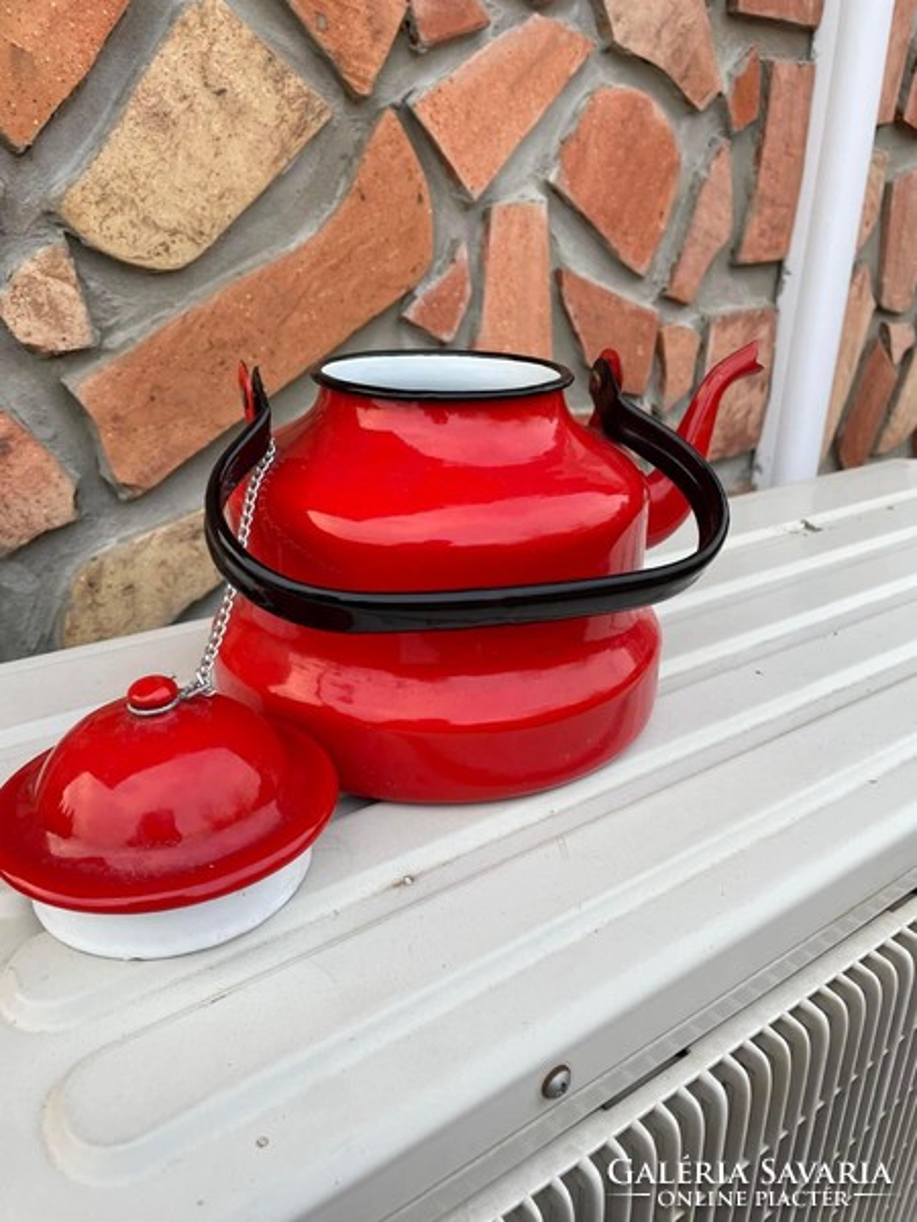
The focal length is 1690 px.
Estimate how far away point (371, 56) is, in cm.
95.4
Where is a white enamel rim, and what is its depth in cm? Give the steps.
Location: (176, 921)
Edge pixels: (58, 939), (294, 893)
Apparent size = √((294 − 58)² + (939 − 893)²) = 240 px
True size ≈ 9.3 cm
Distance = focal length × true size ÷ apparent size = 1690 × 9.3 ÷ 240 = 65.5 cm
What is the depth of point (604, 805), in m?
0.742
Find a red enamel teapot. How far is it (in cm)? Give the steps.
Location: (459, 565)
Edge pixels: (219, 646), (716, 483)
Apparent size = √((716 − 219)² + (646 − 483)²) = 523 px
True size ≈ 22.3 cm
Distance = focal length × true size ÷ apparent size = 1690 × 22.3 ÷ 523 = 72.1 cm
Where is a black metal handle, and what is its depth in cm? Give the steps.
Location: (473, 599)
Edge pixels: (217, 567), (726, 518)
Apparent size = √((726 − 217)² + (567 − 518)²) = 511 px
True size ≈ 20.7 cm
Distance = focal length × true size ÷ apparent size = 1690 × 20.7 ÷ 511 = 68.5 cm
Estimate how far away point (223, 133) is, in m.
0.907
